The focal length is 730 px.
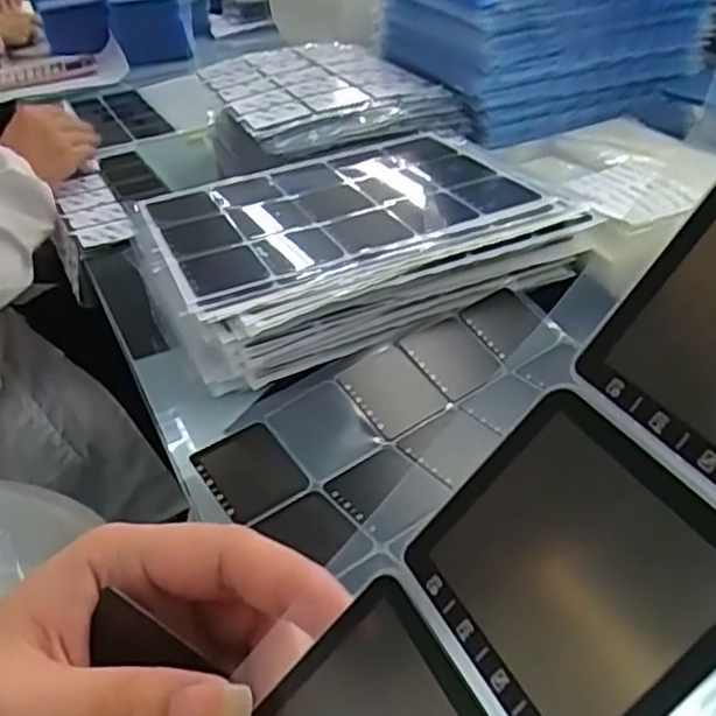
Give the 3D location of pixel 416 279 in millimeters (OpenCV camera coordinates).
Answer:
(40, -53, 492)

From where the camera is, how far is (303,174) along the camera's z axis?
644mm

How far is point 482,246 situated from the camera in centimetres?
50.1

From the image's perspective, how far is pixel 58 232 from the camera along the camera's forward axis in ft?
2.52

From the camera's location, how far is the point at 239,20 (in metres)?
1.41

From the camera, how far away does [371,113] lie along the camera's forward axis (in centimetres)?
65.4

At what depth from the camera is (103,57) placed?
1293 mm

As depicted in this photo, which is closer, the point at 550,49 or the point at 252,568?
the point at 252,568

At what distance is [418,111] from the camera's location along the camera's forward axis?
2.199 feet

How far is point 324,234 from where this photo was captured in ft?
1.73

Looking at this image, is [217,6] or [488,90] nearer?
[488,90]

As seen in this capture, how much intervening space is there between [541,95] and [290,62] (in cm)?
28.2

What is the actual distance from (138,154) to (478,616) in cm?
89.2

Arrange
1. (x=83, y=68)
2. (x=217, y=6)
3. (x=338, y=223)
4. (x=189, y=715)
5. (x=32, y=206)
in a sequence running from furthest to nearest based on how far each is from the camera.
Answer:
(x=217, y=6), (x=83, y=68), (x=32, y=206), (x=338, y=223), (x=189, y=715)

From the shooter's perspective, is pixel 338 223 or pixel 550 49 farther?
pixel 550 49

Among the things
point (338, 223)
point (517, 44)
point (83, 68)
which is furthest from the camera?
point (83, 68)

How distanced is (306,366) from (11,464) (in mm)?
558

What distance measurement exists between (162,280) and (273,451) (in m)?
0.18

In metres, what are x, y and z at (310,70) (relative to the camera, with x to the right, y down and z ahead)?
(-0.050, -0.307, 0.776)

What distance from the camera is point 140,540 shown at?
19.6 centimetres

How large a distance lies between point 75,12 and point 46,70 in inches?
12.53

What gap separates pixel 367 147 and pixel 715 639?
59.2cm

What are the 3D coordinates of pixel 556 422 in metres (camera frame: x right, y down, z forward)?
(0.040, 0.013, 0.145)
